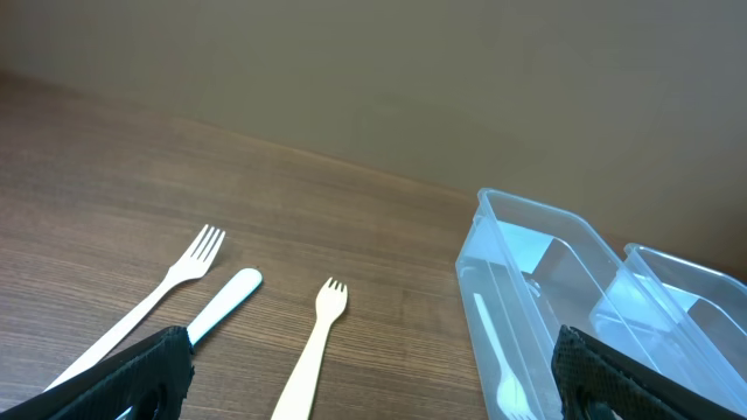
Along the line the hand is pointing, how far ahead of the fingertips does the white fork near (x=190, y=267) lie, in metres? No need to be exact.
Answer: 0.20 metres
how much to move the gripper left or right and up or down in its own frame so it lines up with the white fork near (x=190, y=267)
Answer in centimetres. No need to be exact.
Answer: 16 centimetres left, then 12 centimetres down
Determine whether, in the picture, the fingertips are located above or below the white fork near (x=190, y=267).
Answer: below
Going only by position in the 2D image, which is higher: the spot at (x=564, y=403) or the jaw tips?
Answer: the jaw tips
